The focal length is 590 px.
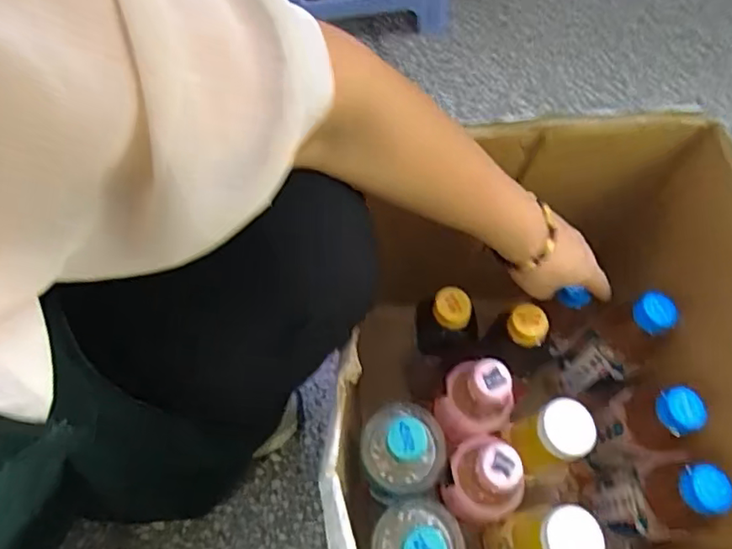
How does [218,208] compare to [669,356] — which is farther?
[669,356]

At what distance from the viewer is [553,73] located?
0.94m

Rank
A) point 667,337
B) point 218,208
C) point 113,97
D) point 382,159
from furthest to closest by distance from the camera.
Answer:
point 667,337, point 382,159, point 218,208, point 113,97

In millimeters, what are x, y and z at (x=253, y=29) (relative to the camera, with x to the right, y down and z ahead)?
(-42, -92, 212)

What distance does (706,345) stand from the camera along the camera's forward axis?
51.3cm

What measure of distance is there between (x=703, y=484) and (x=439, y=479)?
0.633 feet

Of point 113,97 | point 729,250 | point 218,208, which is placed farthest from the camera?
point 729,250

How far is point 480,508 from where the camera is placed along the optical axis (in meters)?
0.47

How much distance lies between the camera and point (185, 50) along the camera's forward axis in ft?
0.62

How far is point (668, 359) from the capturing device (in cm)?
52.8

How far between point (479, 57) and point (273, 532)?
745 millimetres

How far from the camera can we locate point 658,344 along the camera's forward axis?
20.97 inches

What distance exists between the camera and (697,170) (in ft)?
1.53

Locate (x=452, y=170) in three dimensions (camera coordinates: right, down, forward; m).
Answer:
(0.049, -0.060, 0.325)

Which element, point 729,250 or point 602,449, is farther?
point 602,449

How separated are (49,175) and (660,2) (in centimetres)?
114.5

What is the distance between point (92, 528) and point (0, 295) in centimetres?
52.9

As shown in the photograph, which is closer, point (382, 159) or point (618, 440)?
point (382, 159)

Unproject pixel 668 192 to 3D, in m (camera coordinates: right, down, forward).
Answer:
(0.266, -0.073, 0.499)

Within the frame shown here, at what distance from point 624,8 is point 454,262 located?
0.69 metres

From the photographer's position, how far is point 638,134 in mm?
451

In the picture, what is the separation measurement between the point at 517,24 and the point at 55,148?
982 millimetres

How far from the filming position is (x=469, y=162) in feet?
1.09
